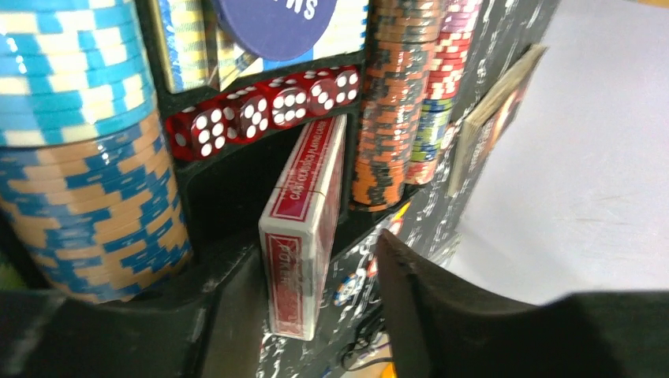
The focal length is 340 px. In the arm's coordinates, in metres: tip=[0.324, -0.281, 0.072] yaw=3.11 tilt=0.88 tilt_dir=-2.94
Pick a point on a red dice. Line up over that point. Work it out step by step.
Red dice: at (286, 94)
Going straight down, the gripper lands at: (259, 193)
Gap right in the picture ≈ 0.009 m
Gap up in the picture ≈ 0.052 m
Picture right, in the arm's axes = (cos(yaw), sin(yaw)) = (cos(3.11), sin(3.11)) = (-1.000, 0.032)
Picture up, in the arm's axes = (-sin(yaw), cos(yaw)) = (-0.032, -1.000)
Move = gap right × picture right + gap up × picture up = 0.009 × (-1.000, 0.032) + 0.052 × (-0.032, -1.000) = (-0.011, -0.052) m
Target = tip + move = (0.324, -0.281) + (-0.011, -0.052) = (0.313, -0.333) m
Length of the move = √((-0.011)² + (-0.052)²) = 0.053 m
Lined up before moving (within 0.02 m)? 0.053 ≥ 0.02, so no
